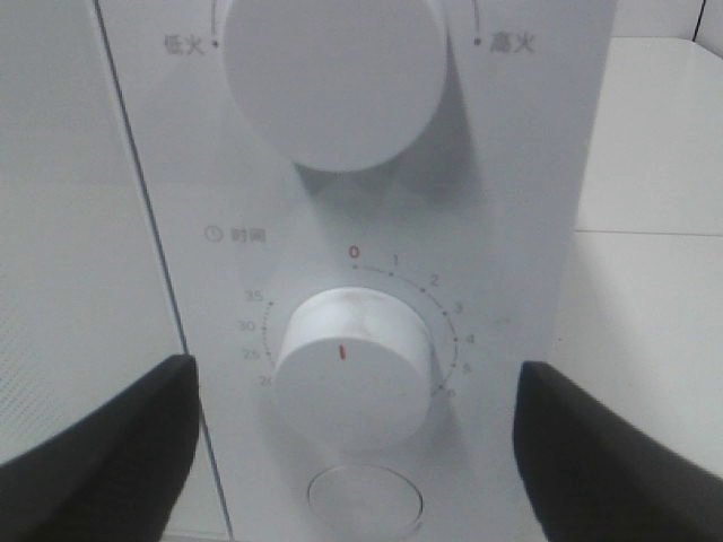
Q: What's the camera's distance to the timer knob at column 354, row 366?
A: 121 mm from the camera.
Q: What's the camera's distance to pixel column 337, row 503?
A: 172 mm from the camera.
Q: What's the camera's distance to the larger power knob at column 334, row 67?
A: 87 mm from the camera.
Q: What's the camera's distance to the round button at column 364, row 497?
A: 169 mm from the camera.
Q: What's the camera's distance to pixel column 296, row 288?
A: 129 mm from the camera.
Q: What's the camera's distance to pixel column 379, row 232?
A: 119 mm from the camera.
